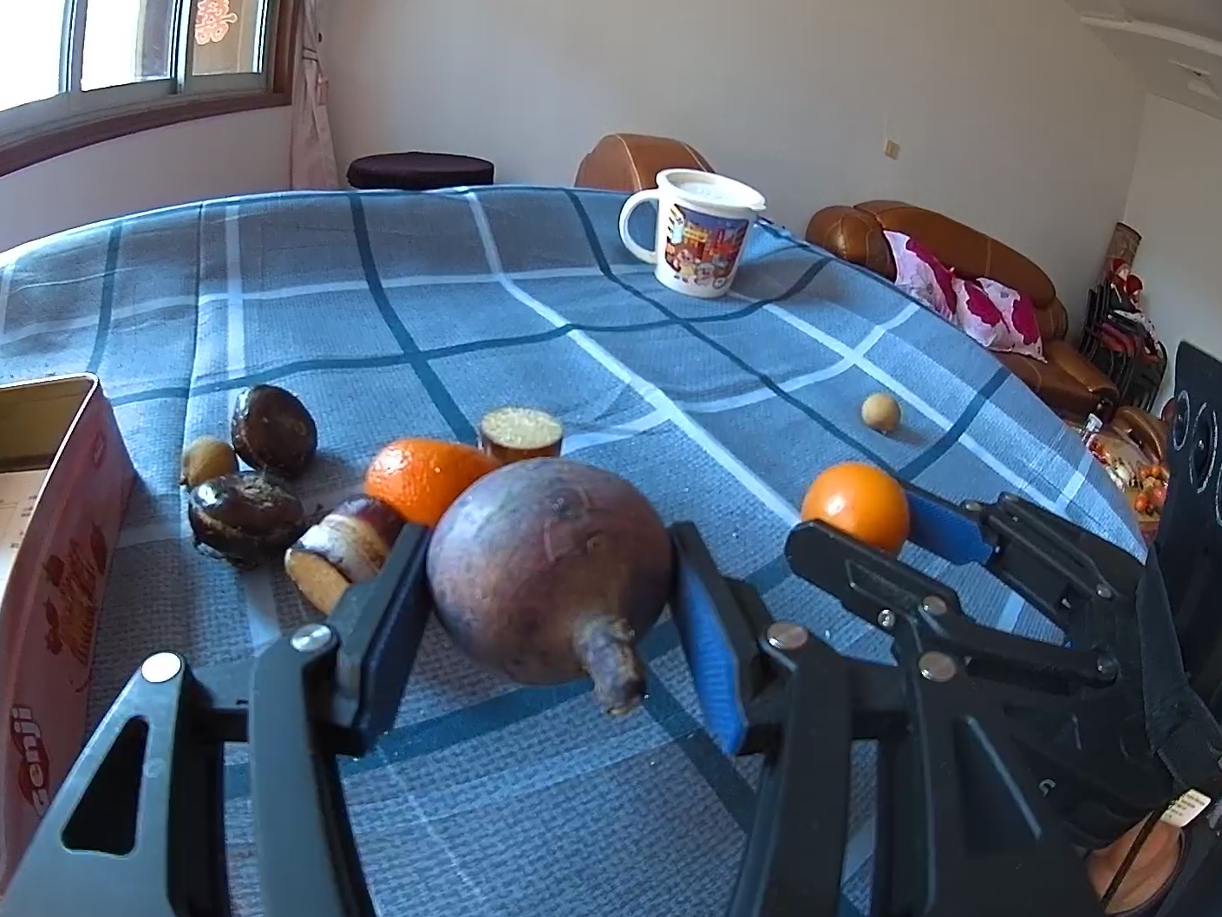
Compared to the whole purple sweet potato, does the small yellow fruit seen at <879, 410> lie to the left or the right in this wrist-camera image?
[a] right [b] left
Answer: [a] right
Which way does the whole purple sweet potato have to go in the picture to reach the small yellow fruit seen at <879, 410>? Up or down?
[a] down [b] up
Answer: [b] up
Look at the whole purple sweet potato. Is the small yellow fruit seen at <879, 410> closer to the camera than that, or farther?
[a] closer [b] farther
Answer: [b] farther
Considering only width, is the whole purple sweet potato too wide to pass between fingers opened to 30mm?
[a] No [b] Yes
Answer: [b] Yes
